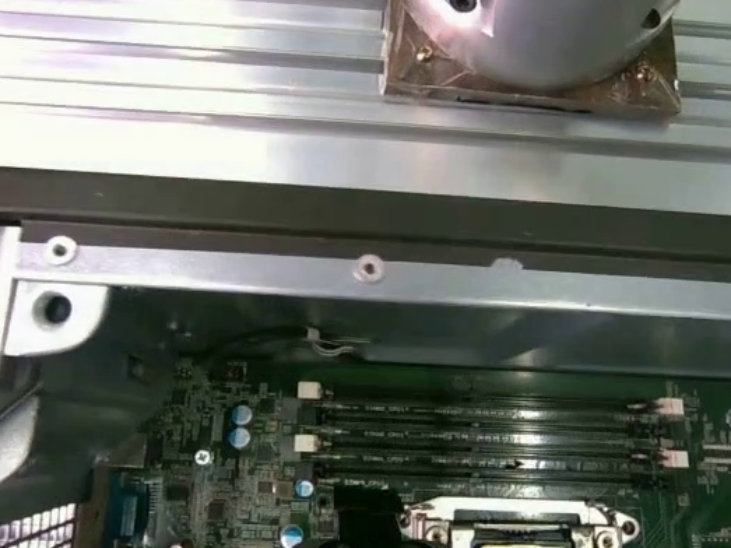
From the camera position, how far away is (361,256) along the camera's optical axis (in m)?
0.092

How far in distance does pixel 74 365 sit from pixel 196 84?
0.213 meters

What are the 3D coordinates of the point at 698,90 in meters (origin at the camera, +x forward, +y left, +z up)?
(0.320, -0.184, 0.102)

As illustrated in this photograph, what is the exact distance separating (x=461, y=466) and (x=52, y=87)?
268 millimetres

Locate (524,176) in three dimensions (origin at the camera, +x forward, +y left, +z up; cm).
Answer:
(29.6, -8.3, 5.0)

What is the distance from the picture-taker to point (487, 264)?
0.309 ft

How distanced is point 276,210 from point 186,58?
23.7cm

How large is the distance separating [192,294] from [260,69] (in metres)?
0.231

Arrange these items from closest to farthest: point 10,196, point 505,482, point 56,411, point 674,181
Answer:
point 10,196
point 56,411
point 505,482
point 674,181

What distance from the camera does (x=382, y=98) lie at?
297 mm

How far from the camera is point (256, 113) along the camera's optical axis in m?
0.283

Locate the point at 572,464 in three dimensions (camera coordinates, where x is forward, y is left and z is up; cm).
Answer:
(23.4, -8.8, -8.1)

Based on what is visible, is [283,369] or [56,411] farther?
[283,369]

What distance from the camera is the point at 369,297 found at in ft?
0.298

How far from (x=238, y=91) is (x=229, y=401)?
0.521 ft

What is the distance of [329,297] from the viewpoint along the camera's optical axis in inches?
3.56

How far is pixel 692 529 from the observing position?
0.768ft

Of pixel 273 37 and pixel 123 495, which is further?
pixel 273 37

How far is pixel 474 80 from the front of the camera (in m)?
0.299

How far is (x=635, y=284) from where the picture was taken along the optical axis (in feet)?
0.316

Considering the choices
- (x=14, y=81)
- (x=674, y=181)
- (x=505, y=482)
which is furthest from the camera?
(x=674, y=181)

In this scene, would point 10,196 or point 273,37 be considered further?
point 273,37

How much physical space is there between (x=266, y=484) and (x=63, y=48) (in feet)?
0.791
